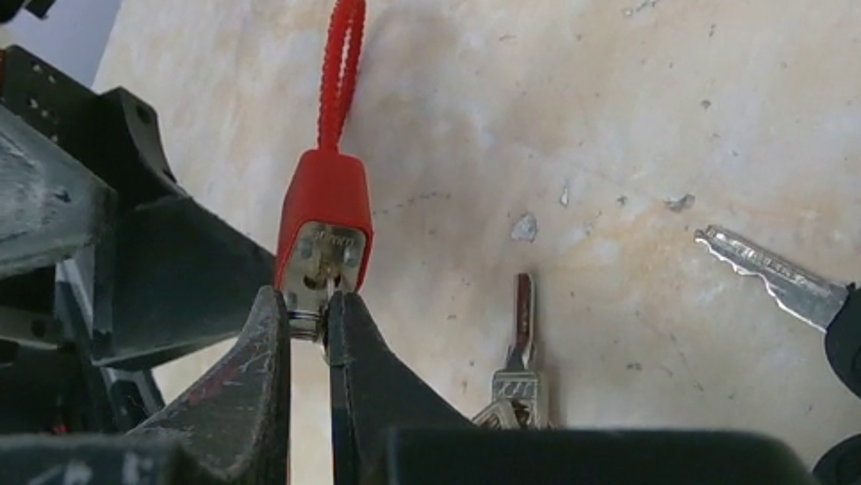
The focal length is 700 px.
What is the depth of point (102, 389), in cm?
40.7
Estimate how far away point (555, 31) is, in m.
0.197
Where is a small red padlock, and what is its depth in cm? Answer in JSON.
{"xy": [328, 221], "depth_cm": 15.3}
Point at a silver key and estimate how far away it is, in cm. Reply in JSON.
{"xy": [808, 296], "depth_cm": 12.9}
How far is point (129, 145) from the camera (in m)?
0.237
